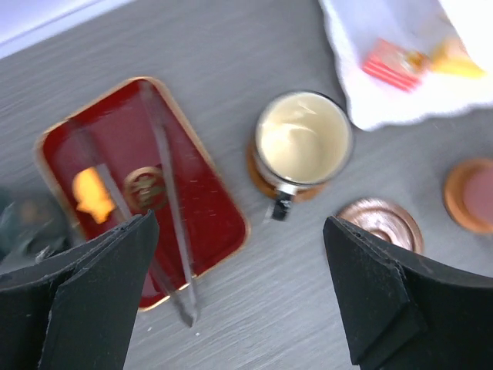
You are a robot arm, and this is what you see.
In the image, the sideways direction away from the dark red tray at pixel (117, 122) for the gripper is right.
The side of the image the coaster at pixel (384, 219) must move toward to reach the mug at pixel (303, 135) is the left.
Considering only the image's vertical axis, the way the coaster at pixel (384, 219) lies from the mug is down.
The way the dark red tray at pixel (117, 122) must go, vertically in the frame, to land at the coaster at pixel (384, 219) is down.
